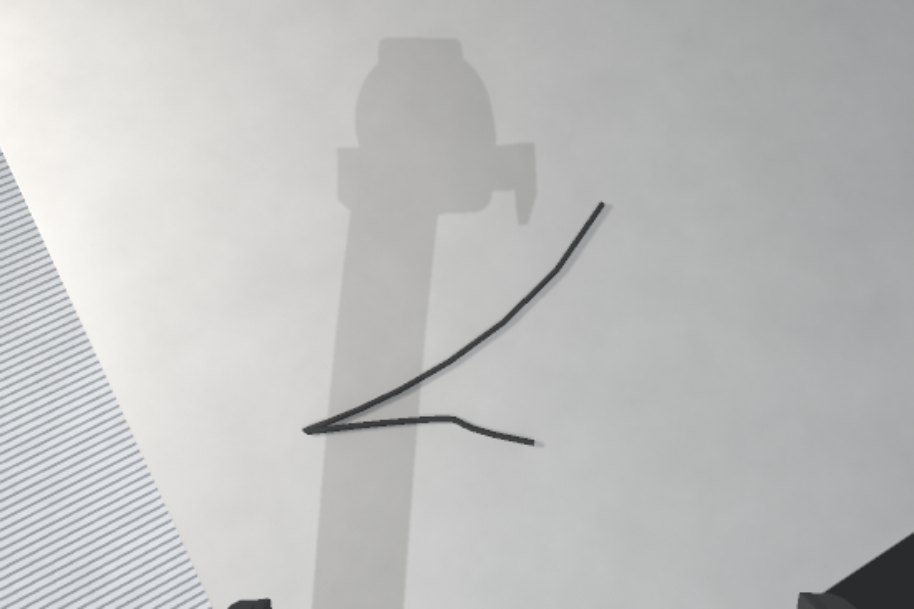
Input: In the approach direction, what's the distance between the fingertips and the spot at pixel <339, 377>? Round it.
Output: Depth-wise, along the approach, the spot at pixel <339, 377> lies in front of the fingers by 0.27 metres.
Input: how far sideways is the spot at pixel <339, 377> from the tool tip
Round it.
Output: Lining my fingers up with the spot at pixel <339, 377> takes a sideways move of 0.09 metres left.
